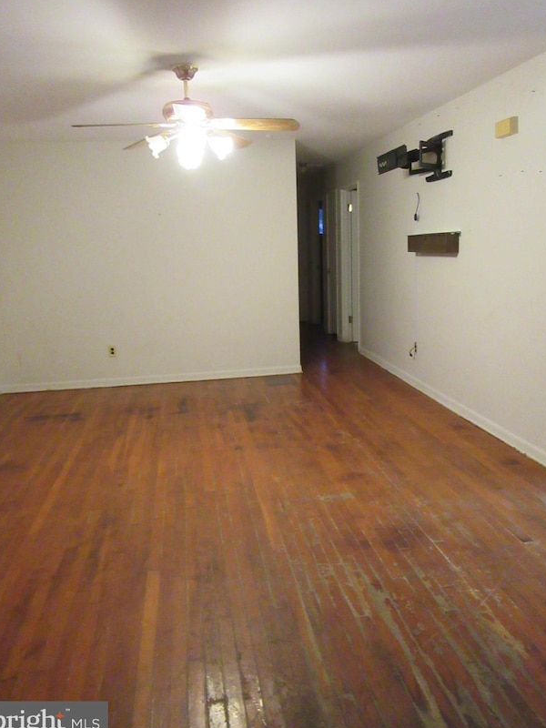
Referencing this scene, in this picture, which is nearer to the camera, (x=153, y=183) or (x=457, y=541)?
(x=457, y=541)

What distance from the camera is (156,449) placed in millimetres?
3812

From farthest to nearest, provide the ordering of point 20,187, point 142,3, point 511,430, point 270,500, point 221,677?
point 20,187
point 511,430
point 270,500
point 142,3
point 221,677

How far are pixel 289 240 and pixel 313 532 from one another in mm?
3566

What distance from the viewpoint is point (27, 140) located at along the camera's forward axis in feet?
16.2

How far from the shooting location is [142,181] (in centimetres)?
523

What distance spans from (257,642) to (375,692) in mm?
444

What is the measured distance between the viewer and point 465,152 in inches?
155

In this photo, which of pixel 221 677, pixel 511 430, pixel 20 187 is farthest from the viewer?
pixel 20 187

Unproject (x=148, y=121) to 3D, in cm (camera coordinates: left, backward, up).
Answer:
(101, -434, 197)

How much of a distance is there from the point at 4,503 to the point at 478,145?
3827 millimetres

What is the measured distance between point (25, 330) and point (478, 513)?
4477mm

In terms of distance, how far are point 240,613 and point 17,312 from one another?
13.9 feet

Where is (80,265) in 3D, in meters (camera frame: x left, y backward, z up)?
(1.89, -5.30, 0.97)

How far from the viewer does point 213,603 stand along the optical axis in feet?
7.12

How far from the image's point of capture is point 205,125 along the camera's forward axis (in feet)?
10.4

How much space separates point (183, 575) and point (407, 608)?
95 cm

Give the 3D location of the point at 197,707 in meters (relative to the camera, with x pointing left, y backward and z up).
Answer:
(0.24, -1.69, -1.06)

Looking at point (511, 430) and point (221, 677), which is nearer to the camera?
point (221, 677)

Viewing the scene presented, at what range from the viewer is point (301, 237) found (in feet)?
29.5

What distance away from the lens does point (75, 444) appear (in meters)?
3.99

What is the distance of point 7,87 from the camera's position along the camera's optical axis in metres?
3.29

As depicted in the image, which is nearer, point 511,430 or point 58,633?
point 58,633
